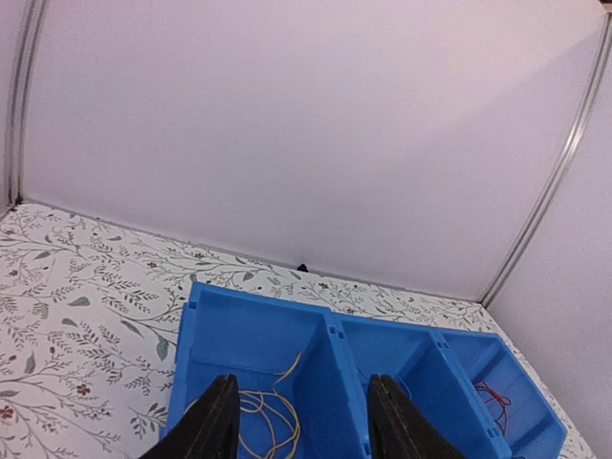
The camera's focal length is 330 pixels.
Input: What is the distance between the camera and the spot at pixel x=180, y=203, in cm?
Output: ~56.6 centimeters.
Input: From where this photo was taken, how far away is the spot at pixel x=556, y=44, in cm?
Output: ~52.4 centimeters.
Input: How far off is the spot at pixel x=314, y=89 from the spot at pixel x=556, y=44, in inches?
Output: ~24.0 inches.
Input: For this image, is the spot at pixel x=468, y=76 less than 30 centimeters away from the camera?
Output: No.
